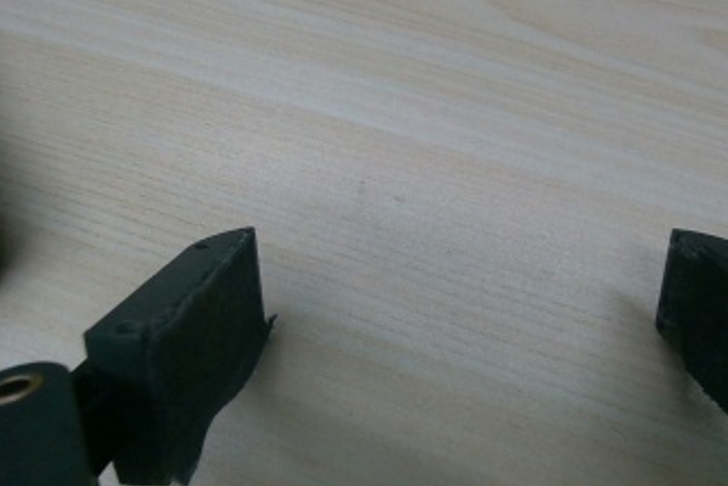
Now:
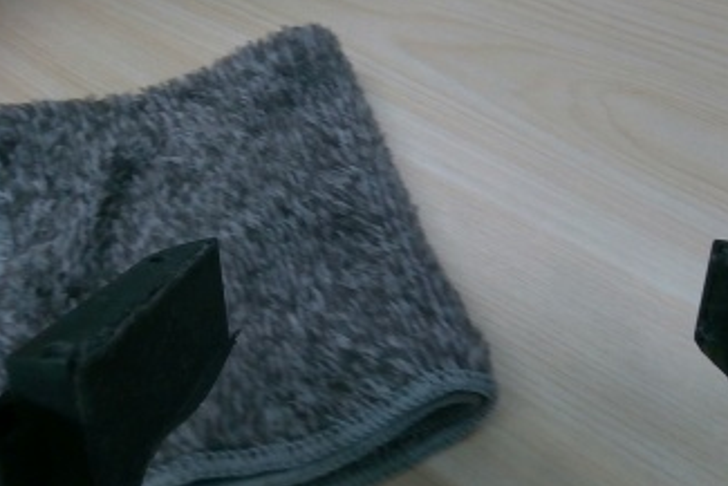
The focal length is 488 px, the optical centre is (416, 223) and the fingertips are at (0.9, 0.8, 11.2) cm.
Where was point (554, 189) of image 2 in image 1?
[161, 24]
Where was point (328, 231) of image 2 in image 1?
out of view
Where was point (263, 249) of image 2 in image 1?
out of view
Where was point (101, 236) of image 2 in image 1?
out of view
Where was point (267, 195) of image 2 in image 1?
out of view
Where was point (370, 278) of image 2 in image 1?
out of view
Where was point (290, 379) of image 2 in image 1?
out of view
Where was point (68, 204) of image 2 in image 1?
out of view
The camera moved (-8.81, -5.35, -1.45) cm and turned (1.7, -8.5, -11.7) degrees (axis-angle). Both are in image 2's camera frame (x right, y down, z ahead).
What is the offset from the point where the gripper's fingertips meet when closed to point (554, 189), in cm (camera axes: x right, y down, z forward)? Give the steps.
Match in image 1: (161, 24)
Lens distortion: small
With the camera's turn undone = (161, 24) rotated by (-1.7, 8.5, 11.7) degrees = (289, 14)
Parallax in x = 289 − 554 = -265 px
Pixels from centre = 289 − 416 = -127 px
Depth = (focal length × move right − pixels from centre × move ahead) ÷ parallax = (488 × (-8.81) − (-127) × (-1.45)) ÷ (-265) = (-4299.28 − 184.15) ÷ (-265) = -4483.43 ÷ (-265) = 16.9 cm
Right of the camera = (x − centre x) × depth ÷ focal length = (554 − 416) × 16.9 ÷ 488 = 4.8 cm
Down from the camera = (y − centre y) × depth ÷ focal length = (189 − 223) × 16.9 ÷ 488 = -1.2 cm
From the fingertips = (right, down, depth) − fingertips = (4.8, -1.2, 16.9) − (0.9, 0.8, 11.2) = (3.9, -2.0, 5.7) cm
If I closed now, would that point be between the fingertips? no
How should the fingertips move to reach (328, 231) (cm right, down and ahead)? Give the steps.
Match in image 1: out of view, so can't triangulate
Depth ≈ 15.1 cm
Right of the camera = (x − centre x) × depth ÷ focal length = (328 − 416) × 15.1 ÷ 488 = -2.7 cm
Down from the camera = (y − centre y) × depth ÷ focal length = (231 − 223) × 15.1 ÷ 488 = 0.2 cm
From the fingertips = (right, down, depth) − fingertips = (-2.7, 0.2, 15.1) − (0.9, 0.8, 11.2) = (-3.6, -0.6, 3.9) cm
If I closed now, would that point be between the fingertips? no
